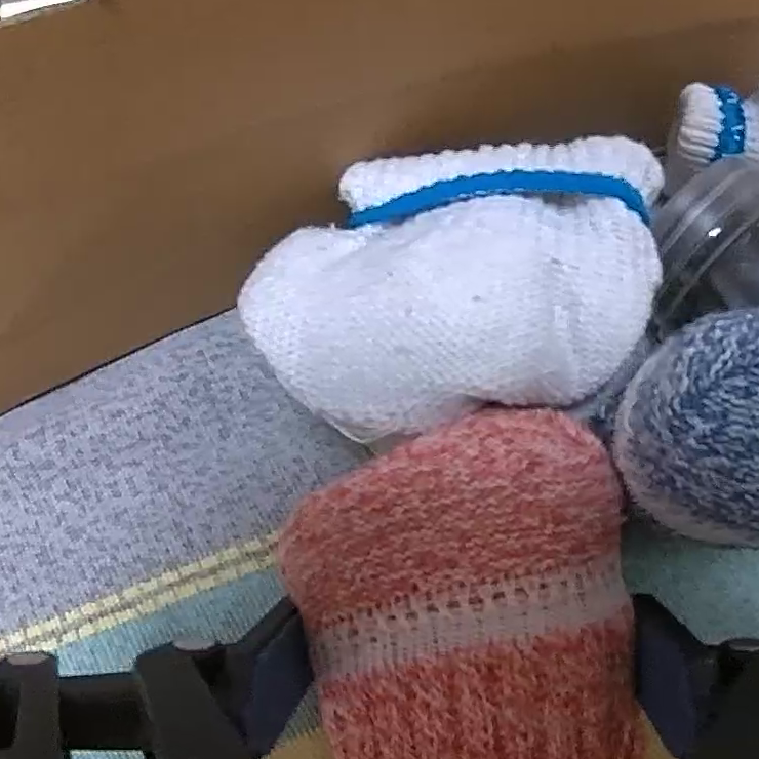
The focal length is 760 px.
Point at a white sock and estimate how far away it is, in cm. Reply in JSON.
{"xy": [450, 313], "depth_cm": 13.2}
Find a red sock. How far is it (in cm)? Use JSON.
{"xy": [472, 608], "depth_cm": 12.5}
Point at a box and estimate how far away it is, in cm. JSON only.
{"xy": [237, 76], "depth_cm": 12.3}
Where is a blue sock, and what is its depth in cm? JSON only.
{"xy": [758, 424], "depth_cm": 11.3}
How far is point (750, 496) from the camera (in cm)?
11.9
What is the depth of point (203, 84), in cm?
12.1
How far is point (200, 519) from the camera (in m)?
0.17
